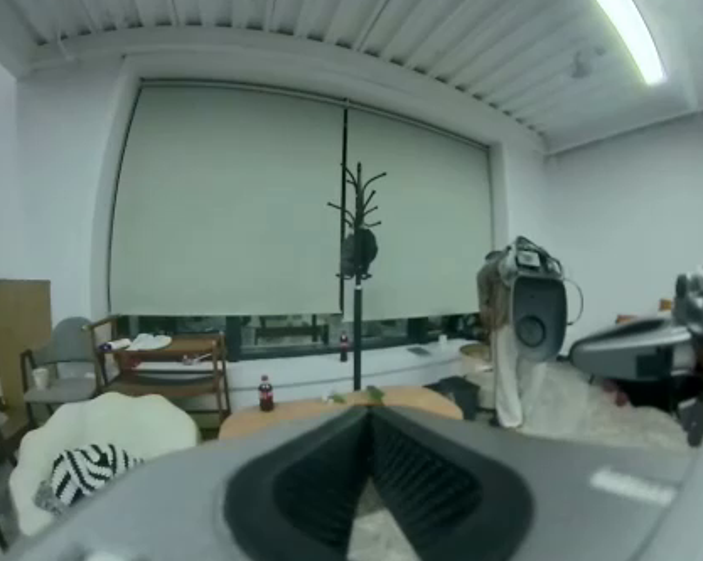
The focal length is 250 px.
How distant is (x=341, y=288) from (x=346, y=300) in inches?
3.88

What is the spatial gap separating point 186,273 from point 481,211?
2655 mm

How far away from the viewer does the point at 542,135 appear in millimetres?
2417

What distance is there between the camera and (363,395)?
3.774 ft

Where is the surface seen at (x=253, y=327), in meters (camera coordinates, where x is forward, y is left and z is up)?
(1.906, 0.765, -0.369)

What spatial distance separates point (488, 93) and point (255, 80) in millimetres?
2085

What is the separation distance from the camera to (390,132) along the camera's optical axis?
2012 mm

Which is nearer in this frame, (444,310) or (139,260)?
(139,260)

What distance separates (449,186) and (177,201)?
224.8 centimetres

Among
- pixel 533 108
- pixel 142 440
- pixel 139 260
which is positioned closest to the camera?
pixel 142 440

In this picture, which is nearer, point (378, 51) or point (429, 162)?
point (378, 51)

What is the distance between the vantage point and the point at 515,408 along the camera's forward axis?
1291 millimetres

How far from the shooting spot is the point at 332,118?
1.84 meters

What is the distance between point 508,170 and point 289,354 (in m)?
2.75

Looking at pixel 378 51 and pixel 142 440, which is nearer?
pixel 142 440

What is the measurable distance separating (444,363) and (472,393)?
0.54 m

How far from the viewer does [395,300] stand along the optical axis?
2054 millimetres

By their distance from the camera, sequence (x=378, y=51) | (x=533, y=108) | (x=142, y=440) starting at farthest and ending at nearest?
(x=533, y=108) > (x=378, y=51) > (x=142, y=440)

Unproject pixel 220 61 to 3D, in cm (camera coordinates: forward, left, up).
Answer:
(135.4, 93.5, 154.6)

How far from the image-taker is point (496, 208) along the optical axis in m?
2.39

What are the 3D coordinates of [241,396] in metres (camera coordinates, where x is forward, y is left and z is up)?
(1.490, 0.708, -0.750)

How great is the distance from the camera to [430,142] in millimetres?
2159

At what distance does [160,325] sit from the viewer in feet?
5.89
